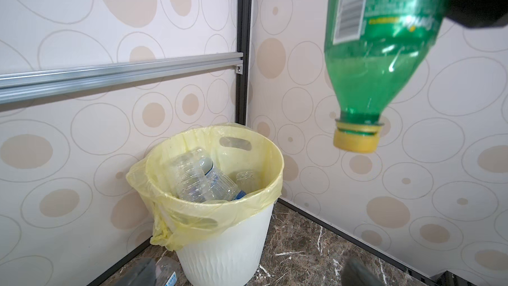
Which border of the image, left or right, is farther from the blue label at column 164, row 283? Right
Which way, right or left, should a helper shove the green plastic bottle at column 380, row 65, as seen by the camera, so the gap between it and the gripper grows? Right
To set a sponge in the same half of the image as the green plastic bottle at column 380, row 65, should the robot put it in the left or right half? Right
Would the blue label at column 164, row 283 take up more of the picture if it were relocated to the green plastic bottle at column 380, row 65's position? Yes
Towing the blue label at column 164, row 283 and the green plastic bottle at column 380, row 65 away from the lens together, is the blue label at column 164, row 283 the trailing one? No
